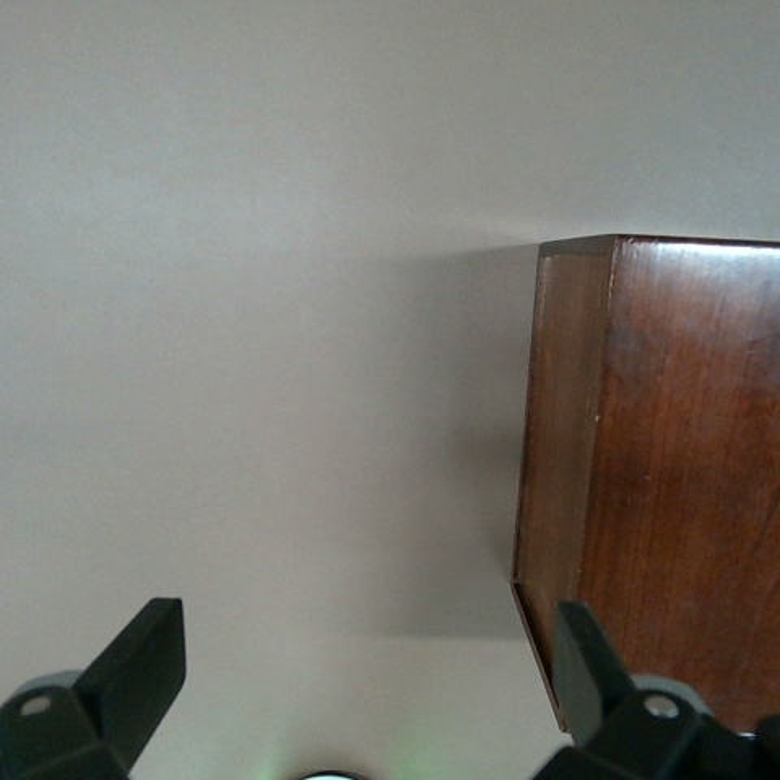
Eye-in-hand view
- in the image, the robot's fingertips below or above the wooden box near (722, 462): Below
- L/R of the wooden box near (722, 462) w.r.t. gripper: Right
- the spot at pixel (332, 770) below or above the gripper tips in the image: Below
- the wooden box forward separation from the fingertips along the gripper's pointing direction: 0.245 meters
